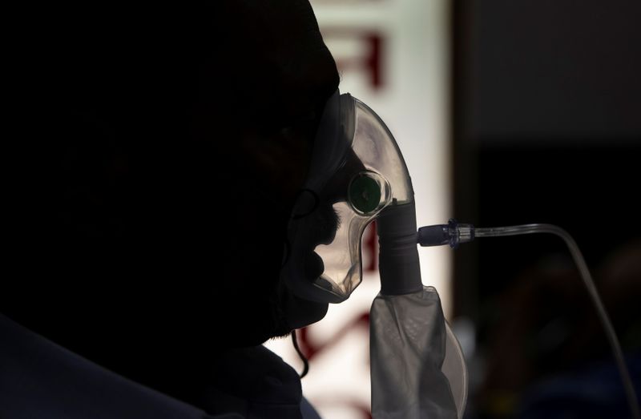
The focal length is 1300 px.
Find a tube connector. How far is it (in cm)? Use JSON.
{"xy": [445, 234], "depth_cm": 80.6}
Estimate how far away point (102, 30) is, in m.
0.72
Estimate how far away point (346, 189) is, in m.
0.78
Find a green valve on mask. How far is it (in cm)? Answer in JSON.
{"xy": [364, 194], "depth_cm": 78.2}
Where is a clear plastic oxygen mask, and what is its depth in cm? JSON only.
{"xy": [342, 200], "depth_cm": 78.2}
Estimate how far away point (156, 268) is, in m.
0.74
